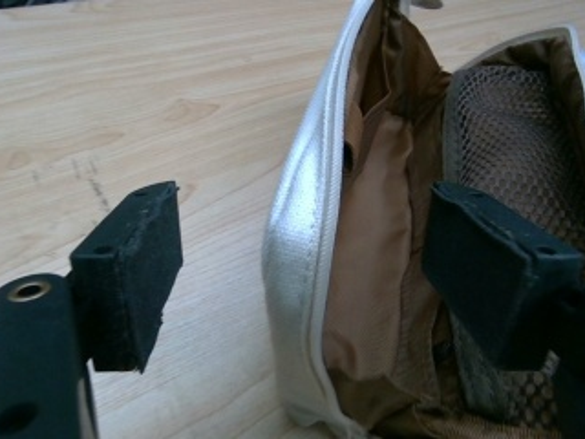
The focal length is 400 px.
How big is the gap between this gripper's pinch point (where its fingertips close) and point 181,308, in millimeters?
92

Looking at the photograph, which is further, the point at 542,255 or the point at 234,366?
the point at 234,366

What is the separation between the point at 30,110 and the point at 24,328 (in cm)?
23.7

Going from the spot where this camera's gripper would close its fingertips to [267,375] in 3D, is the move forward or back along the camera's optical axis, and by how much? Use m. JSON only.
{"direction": "forward", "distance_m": 0.052}

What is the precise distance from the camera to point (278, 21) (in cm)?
36.4

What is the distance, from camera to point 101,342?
0.245 ft

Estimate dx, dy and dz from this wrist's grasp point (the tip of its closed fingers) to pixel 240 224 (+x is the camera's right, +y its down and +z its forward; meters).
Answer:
(-0.033, 0.000, 0.098)

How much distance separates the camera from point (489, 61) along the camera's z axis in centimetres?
22.3

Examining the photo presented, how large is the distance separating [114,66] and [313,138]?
24.3 centimetres

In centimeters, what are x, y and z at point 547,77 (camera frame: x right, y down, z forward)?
(12.7, -7.1, 20.1)

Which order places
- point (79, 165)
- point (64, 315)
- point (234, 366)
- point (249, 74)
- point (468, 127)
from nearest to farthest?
point (64, 315)
point (234, 366)
point (468, 127)
point (79, 165)
point (249, 74)

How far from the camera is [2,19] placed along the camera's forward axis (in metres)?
0.302

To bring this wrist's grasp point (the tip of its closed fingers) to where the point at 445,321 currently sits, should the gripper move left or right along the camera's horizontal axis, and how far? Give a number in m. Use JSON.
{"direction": "right", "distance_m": 0.059}

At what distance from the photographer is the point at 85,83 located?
0.266 meters

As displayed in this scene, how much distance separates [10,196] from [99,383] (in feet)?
0.375

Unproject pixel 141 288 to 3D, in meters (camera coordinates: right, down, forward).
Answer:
(-0.031, 0.014, 0.079)

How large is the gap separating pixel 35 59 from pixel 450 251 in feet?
1.022

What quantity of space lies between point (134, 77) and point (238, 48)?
0.091 meters

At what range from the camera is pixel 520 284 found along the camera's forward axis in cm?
7.4

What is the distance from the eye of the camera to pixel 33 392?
0.049 meters

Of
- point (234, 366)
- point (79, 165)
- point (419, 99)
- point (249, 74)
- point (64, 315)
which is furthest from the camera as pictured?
point (249, 74)

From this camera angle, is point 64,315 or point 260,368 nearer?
point 64,315

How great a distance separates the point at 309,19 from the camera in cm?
37.4

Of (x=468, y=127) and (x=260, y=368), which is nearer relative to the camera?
(x=260, y=368)

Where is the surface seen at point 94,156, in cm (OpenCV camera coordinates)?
(-11.5, -3.7, 22.5)

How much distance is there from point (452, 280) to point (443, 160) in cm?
11.7

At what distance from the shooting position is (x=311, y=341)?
9.5 cm
